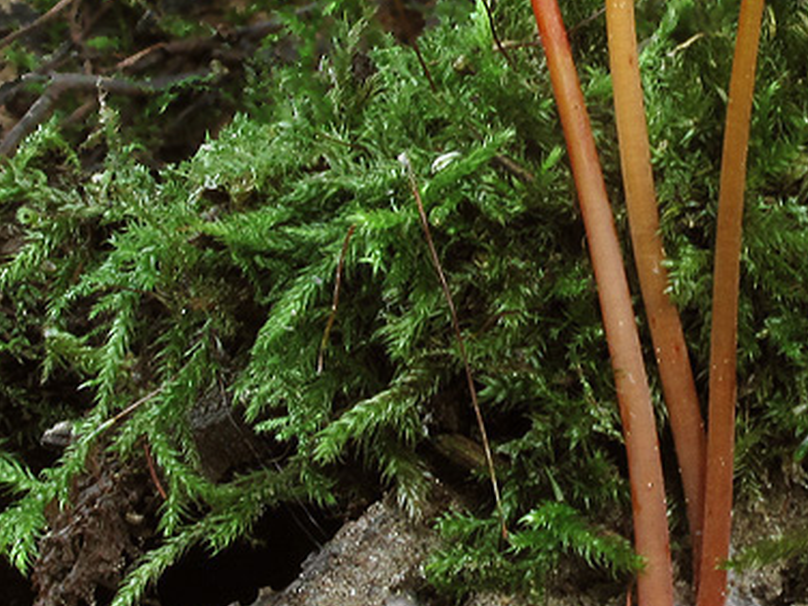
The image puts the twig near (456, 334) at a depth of 4.3 inches.
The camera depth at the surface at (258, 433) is 4.6 inches.
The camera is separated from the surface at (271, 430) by 4.6 inches.
